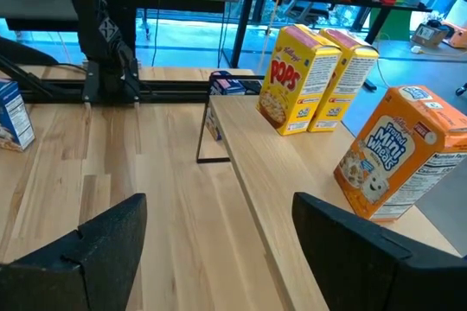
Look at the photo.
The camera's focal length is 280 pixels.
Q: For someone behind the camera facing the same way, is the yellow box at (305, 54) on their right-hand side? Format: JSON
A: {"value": "yes"}
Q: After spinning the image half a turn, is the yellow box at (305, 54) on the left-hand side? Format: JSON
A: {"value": "yes"}
